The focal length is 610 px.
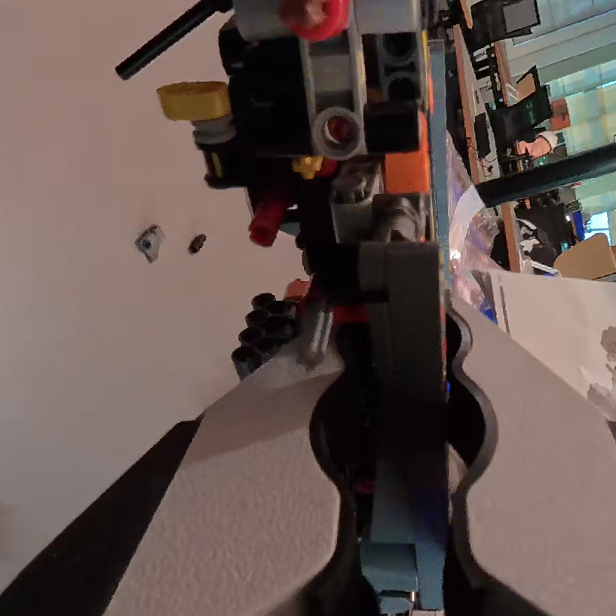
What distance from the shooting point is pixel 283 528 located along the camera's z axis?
0.075m

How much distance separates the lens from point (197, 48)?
0.468 m

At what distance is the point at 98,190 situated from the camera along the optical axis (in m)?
0.340

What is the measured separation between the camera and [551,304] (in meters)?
0.364

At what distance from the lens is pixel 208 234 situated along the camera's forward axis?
0.418 m

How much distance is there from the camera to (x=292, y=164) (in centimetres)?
10.4

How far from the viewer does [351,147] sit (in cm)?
9.7
